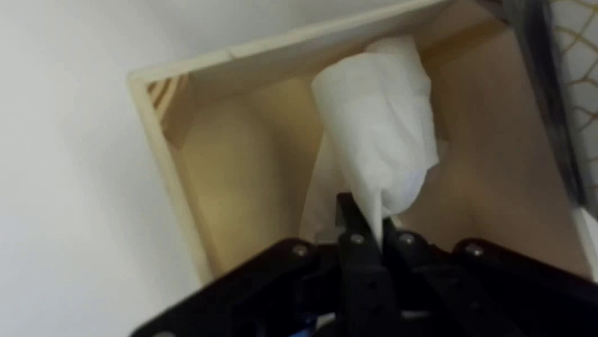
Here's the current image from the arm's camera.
| the surface at (361, 247) range from camera | 12.3 cm |
| lens-to-white napkin at (377, 123) distance | 14.3 cm |
| distance to the surface at (129, 1) minus distance to the surface at (270, 264) | 6.6 cm |
| the surface at (298, 32) camera range | 14.3 cm |
| the surface at (383, 239) distance from lens | 13.3 cm |
| the surface at (144, 101) camera depth | 11.7 cm |
| distance camera to the surface at (351, 257) | 11.6 cm |
| Euclidean the white napkin at (377, 123)–the surface at (361, 247) | 4.4 cm |
